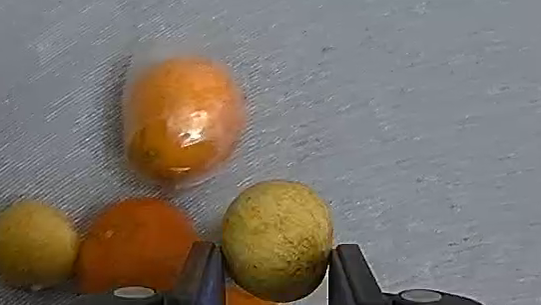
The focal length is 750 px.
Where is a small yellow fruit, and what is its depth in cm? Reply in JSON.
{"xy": [277, 236], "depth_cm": 14.5}
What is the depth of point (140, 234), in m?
0.203
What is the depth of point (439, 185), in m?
0.259
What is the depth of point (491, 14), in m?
0.306
